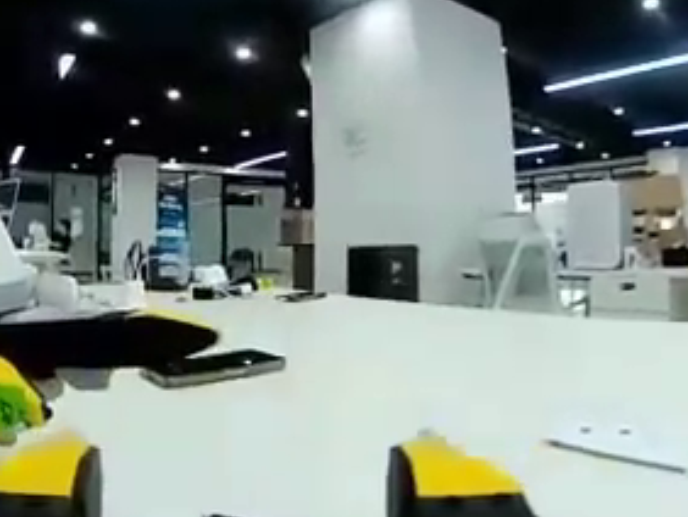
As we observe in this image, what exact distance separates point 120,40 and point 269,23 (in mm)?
1253

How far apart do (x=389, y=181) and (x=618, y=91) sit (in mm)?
3516

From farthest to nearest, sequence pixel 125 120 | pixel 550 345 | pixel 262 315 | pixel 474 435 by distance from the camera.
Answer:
pixel 125 120 → pixel 262 315 → pixel 550 345 → pixel 474 435

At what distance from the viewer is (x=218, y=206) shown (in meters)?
5.23

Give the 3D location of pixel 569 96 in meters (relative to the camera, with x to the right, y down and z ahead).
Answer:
(2.504, -1.635, 4.990)

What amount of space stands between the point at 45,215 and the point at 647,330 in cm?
578.3

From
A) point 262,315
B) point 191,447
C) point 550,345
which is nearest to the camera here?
point 191,447

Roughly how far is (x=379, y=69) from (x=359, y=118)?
0.34m

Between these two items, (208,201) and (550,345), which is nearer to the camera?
(550,345)

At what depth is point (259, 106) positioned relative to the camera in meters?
5.01

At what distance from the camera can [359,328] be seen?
933 millimetres

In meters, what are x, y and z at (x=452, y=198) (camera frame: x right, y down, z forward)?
(0.669, -0.349, 3.086)

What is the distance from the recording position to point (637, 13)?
3.46 meters

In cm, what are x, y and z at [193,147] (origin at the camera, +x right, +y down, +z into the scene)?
(-155.5, -115.7, 512.3)

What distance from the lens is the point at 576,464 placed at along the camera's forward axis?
32.2cm

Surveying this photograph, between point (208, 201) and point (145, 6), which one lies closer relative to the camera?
point (145, 6)

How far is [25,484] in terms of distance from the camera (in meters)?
0.08

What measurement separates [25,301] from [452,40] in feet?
11.08

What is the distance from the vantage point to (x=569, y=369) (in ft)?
1.92

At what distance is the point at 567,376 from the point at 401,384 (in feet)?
0.64

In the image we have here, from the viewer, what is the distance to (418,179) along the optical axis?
293.4 cm

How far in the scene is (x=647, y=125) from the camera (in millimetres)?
5513
